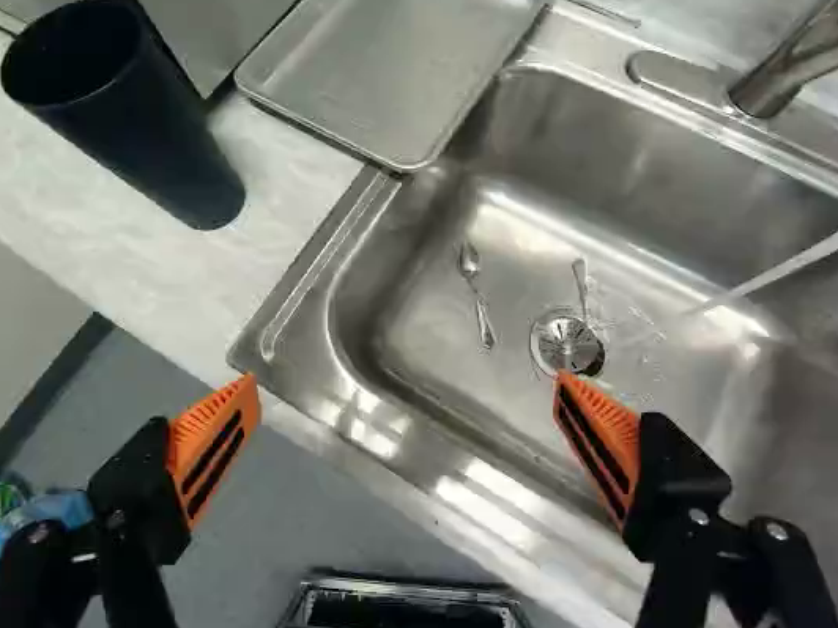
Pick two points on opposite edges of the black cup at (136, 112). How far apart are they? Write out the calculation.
Real size ~ 8.4 cm
Edge pixels: (100, 163), (172, 62)
Size in the image = sqrt((172 - 100)**2 + (163 - 62)**2) = 124 px
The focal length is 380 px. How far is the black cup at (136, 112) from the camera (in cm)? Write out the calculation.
Distance from the camera = focal length * real size / size in the image = 380 * 8.4 / 124 = 25.7 cm
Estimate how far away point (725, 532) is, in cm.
10.3
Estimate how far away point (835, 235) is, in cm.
24.5
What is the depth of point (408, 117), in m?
0.397
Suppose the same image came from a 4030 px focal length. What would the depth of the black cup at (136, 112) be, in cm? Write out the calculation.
Distance from the camera = focal length * real size / size in the image = 4030 * 8.4 / 124 = 273.0 cm
